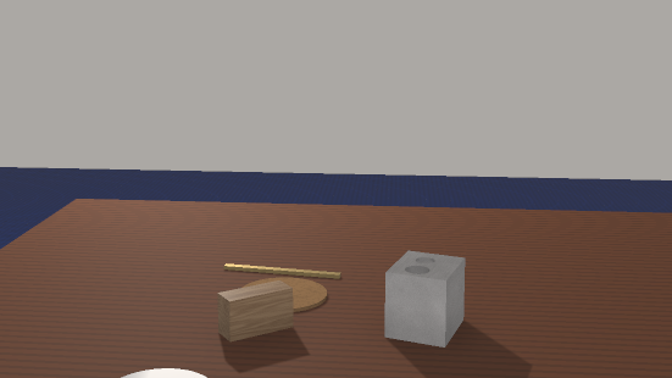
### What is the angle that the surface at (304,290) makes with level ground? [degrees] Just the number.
0

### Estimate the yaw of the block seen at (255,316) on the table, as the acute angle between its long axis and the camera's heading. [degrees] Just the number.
57

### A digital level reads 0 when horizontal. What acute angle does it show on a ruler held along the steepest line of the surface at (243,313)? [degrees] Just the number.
90

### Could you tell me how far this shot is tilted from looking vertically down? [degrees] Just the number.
76

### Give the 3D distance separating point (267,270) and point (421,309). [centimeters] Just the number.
26.6

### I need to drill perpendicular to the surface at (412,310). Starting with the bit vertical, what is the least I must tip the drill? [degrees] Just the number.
90

